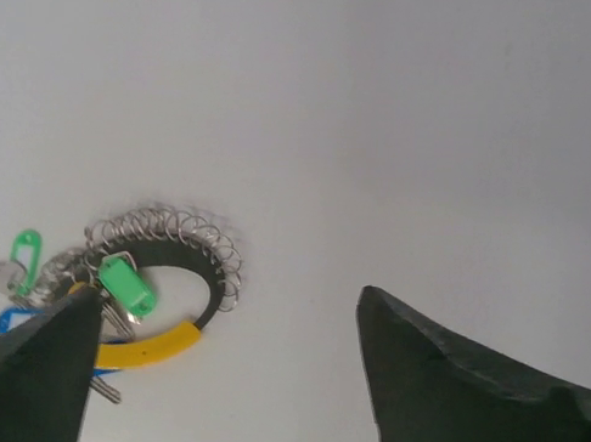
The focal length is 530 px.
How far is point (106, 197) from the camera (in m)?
0.40
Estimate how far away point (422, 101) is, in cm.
37.6
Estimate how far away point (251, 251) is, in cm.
37.4
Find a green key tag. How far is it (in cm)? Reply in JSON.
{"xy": [128, 285], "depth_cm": 37.3}
